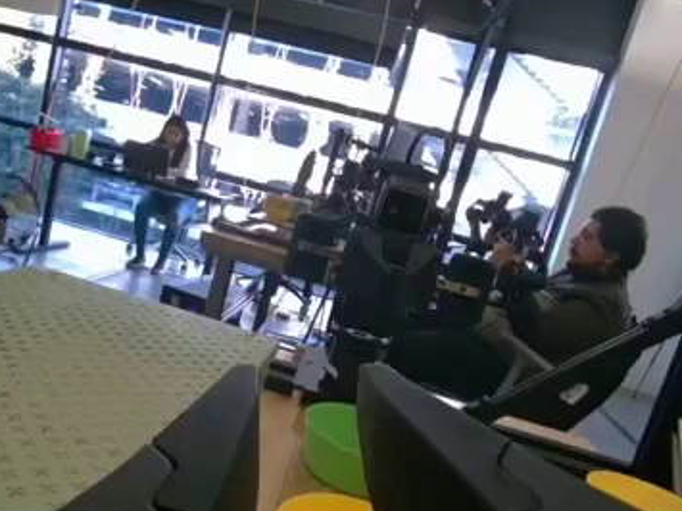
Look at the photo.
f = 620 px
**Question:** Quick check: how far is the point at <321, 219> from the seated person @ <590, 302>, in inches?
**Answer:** 69.5in

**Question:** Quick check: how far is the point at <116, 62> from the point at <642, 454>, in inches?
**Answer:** 170.8in

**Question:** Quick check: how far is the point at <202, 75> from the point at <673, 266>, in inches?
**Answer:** 126.6in

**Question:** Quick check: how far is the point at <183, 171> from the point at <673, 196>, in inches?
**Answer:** 119.5in

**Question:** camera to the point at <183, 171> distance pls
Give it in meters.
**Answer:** 4.191m

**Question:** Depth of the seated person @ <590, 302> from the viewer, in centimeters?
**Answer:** 216.2cm

